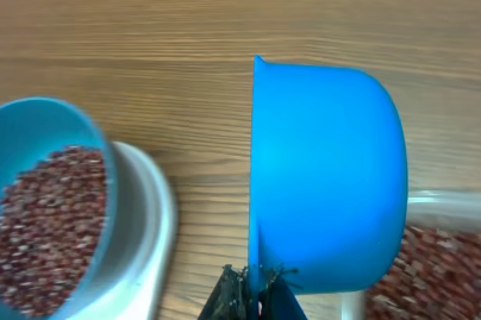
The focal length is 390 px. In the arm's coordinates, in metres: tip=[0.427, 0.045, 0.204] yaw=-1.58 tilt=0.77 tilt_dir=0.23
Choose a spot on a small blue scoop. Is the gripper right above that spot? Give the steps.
Small blue scoop: at (328, 160)
Where the gripper would land: (326, 282)
Offset right in the image ≈ 0.017 m
Offset up in the image ≈ 0.034 m
Image right, in the arm's axes = (cos(yaw), sin(yaw)) = (cos(-1.58), sin(-1.58)) = (-0.009, -1.000)
Image up, in the arm's axes = (-sin(yaw), cos(yaw)) = (1.000, -0.009)
Move = offset right × image right + offset up × image up = 0.017 × (-0.009, -1.000) + 0.034 × (1.000, -0.009) = (0.034, -0.017) m
New position = tip + move = (0.427, 0.045) + (0.034, -0.017) = (0.461, 0.028) m
Distance to move = √(0.034² + (-0.017)²) = 0.038 m
Lined up (within 0.02 m)? 0.038 ≥ 0.02, so no
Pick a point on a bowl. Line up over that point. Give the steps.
Bowl: at (33, 125)
Where the gripper would land: (326, 282)
Offset right in the image ≈ -0.219 m
Offset up in the image ≈ 0.116 m
Image right, in the arm's axes = (cos(yaw), sin(yaw)) = (cos(-1.58), sin(-1.58)) = (-0.009, -1.000)
Image up, in the arm's axes = (-sin(yaw), cos(yaw)) = (1.000, -0.009)
Move = offset right × image right + offset up × image up = -0.219 × (-0.009, -1.000) + 0.116 × (1.000, -0.009) = (0.118, 0.218) m
New position = tip + move = (0.427, 0.045) + (0.118, 0.218) = (0.545, 0.263) m
Distance to move = √(0.118² + 0.218²) = 0.248 m
Lined up before the move (within 0.02 m)? 0.248 ≥ 0.02, so no
